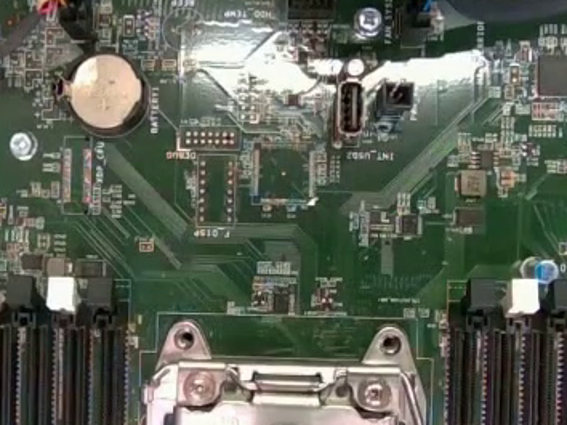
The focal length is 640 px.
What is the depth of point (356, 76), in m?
0.163
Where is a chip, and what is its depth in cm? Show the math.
Pixel: (558, 71)
Edges: (558, 55), (558, 97)
Size in the image = 97 − 55 = 42 px
True size ≈ 1.1 cm
Depth = focal length × true size / size in the image = 640 × 1.1 / 42 = 16.8 cm
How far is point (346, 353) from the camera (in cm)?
17.3
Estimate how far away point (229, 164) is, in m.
0.174
